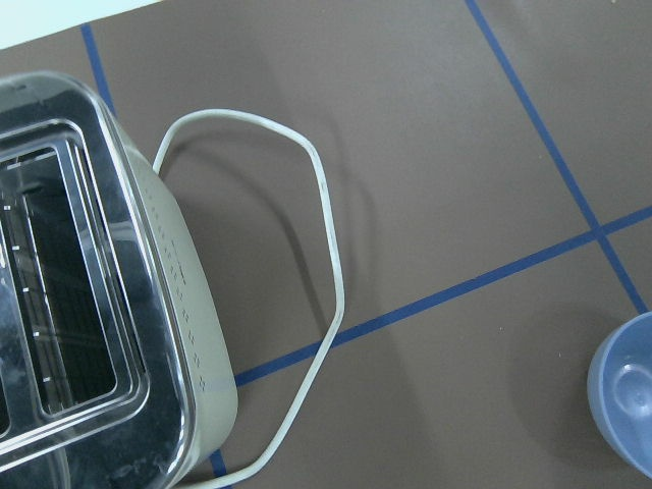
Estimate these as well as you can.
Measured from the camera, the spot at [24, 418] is 226 mm away.
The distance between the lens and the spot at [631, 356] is 414 mm.
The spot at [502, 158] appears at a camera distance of 472 mm.
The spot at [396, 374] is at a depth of 415 mm.
